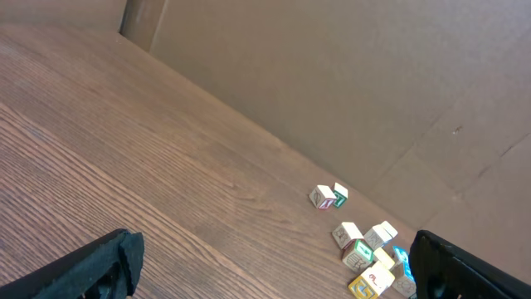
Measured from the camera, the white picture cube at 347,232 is 41 cm away.
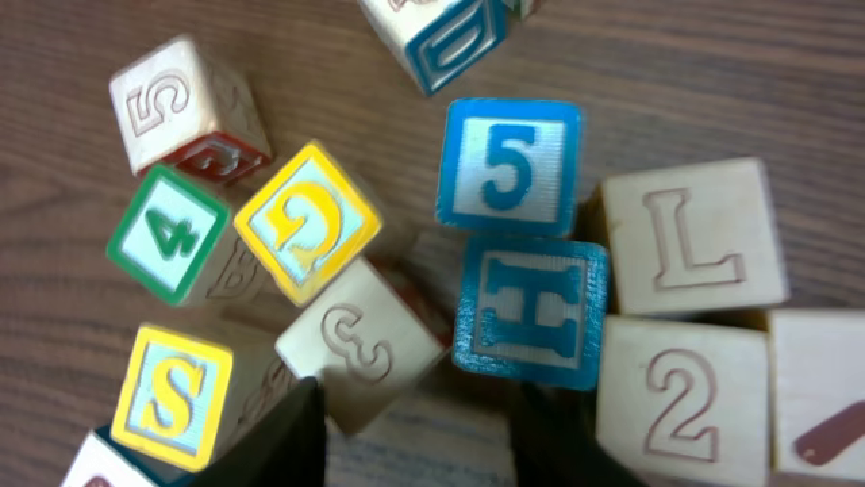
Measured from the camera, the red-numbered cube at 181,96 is 12 cm away.
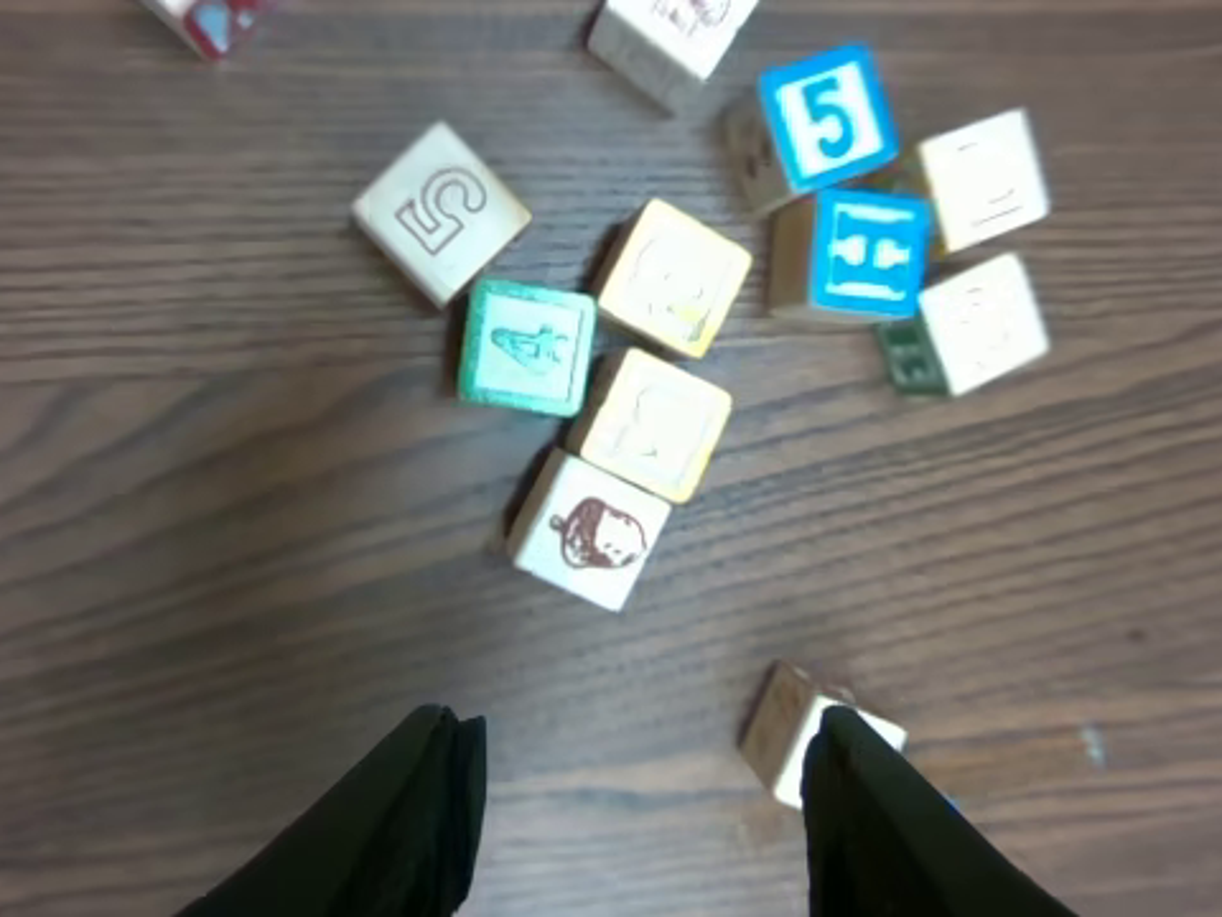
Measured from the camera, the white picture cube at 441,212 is 19 cm away.
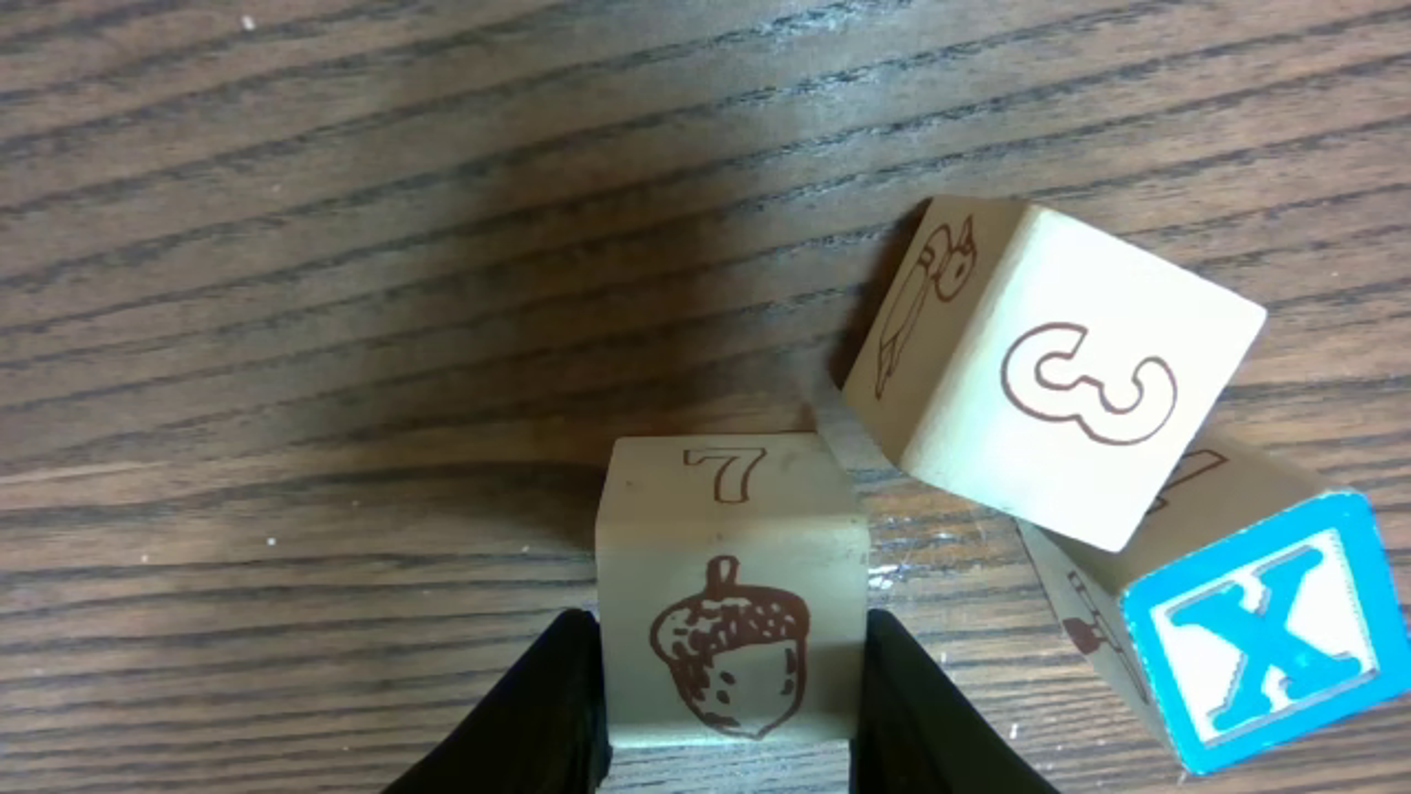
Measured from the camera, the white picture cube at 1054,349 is 7 cm away.
